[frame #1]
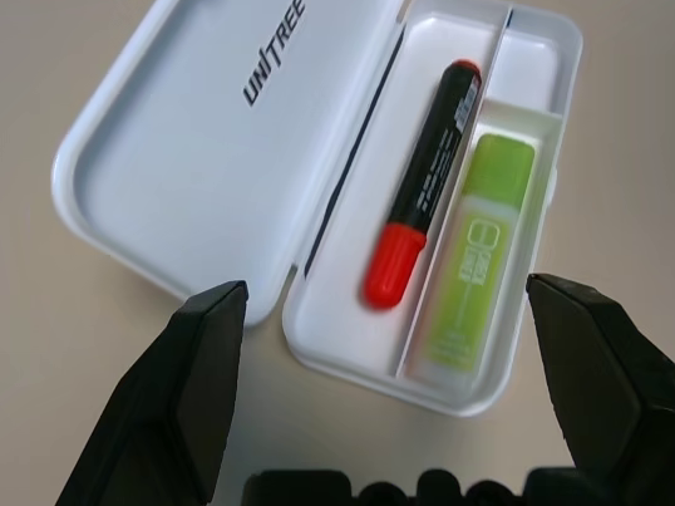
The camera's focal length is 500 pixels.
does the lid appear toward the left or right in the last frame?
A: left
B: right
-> A
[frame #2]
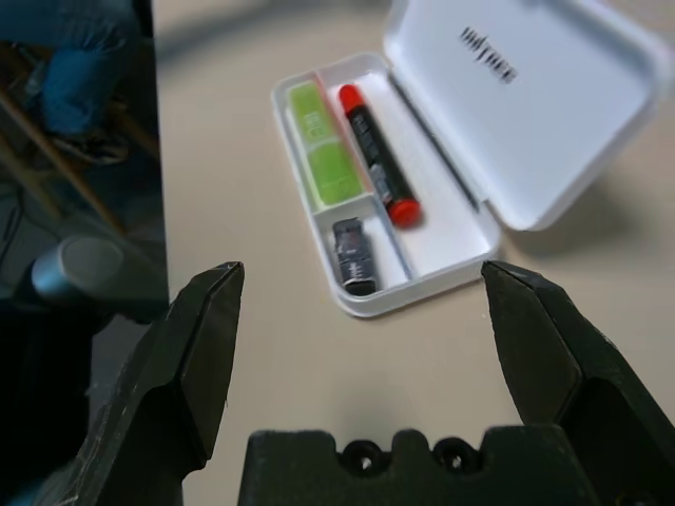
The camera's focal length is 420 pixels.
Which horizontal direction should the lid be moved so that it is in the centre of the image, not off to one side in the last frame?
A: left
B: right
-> A
